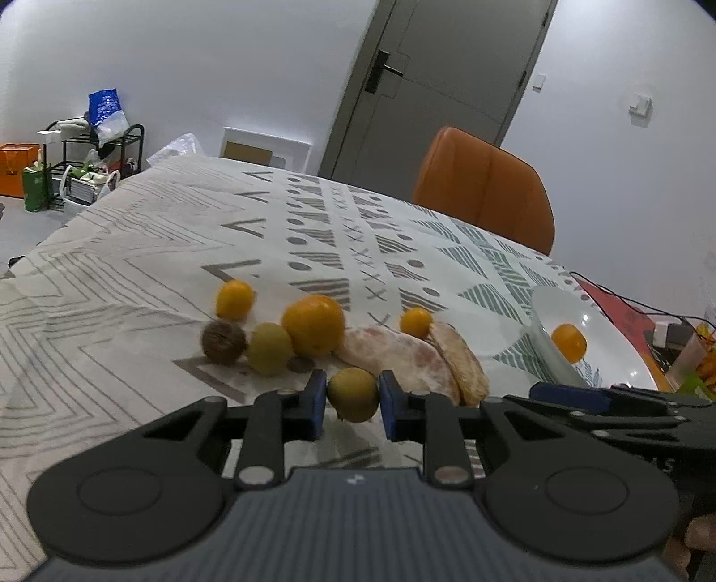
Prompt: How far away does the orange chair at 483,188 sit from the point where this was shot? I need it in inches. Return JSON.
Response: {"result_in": 31.1}

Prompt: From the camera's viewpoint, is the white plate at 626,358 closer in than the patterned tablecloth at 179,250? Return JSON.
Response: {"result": false}

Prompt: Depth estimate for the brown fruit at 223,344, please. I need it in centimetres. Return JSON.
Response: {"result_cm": 16.5}

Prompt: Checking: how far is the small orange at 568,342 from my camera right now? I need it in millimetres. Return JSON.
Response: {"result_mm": 264}

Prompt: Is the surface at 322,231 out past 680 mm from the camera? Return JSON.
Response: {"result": false}

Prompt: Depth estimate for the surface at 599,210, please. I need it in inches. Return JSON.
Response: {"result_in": 36.9}

